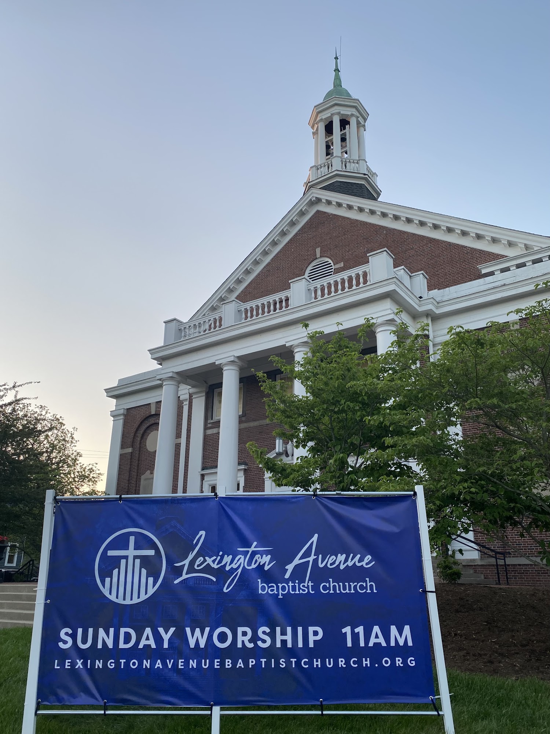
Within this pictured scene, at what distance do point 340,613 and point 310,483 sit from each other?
238 inches

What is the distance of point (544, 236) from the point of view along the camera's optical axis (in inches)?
711

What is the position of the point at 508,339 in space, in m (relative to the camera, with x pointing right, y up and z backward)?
(3.17, 0.37, -8.15)

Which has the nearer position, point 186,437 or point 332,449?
point 332,449

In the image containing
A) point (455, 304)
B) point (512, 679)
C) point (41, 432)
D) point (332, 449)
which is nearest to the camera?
point (512, 679)

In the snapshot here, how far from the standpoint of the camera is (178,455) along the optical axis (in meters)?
24.0

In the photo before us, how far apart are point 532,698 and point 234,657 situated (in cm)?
356

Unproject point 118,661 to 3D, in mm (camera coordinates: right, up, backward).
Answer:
(-1305, -2460, -5016)

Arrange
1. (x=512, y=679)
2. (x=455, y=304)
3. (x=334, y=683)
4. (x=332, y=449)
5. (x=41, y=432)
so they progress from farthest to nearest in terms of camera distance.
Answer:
1. (x=41, y=432)
2. (x=455, y=304)
3. (x=332, y=449)
4. (x=512, y=679)
5. (x=334, y=683)

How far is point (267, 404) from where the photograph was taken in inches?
460

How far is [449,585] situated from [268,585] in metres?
8.76

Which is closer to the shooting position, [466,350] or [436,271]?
[466,350]

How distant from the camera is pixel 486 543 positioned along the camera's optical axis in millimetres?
15469

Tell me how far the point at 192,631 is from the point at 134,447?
73.2 ft

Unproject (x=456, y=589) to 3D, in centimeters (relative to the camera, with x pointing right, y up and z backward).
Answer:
(370, -452, -1221)

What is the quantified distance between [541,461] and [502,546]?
28.4 feet

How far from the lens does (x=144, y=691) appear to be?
493 centimetres

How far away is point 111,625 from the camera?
201 inches

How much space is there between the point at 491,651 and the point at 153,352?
1583 cm

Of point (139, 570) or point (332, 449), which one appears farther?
point (332, 449)

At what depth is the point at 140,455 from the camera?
86.4 ft

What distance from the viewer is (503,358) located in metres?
8.09

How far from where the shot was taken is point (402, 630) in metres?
5.04
